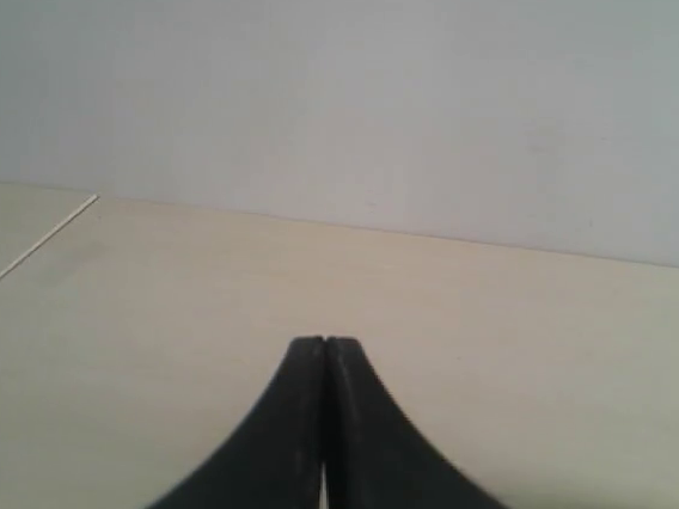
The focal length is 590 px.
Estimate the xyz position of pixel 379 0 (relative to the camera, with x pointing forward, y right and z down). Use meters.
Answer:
(0.580, 0.040, -0.254)

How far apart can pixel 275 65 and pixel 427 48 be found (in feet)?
0.530

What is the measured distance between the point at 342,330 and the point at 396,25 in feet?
1.021

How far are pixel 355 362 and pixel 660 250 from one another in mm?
700

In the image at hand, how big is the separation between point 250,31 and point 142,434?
1.344ft

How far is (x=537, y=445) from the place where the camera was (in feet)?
1.460

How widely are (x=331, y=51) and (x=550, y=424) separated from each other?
0.410m

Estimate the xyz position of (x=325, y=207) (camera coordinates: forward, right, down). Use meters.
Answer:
(0.714, -0.017, -0.058)

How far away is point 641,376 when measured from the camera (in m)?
0.524

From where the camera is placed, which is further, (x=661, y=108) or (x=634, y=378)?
(x=661, y=108)

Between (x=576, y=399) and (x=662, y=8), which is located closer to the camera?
(x=576, y=399)

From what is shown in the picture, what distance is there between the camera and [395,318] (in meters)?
0.567

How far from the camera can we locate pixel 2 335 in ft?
1.634

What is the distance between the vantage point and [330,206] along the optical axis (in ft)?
2.337

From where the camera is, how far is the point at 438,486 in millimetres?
70

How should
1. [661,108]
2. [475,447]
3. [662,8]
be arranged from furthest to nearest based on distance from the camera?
[661,108] > [662,8] > [475,447]

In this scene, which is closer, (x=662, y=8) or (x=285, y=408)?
(x=285, y=408)

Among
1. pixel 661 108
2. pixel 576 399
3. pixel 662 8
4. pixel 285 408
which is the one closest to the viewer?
pixel 285 408

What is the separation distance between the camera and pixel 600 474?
0.427m

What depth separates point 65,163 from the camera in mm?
718

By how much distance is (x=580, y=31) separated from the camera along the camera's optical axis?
1.901 ft

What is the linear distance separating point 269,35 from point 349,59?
88mm

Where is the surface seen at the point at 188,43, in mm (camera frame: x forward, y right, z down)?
(622, -163, -227)
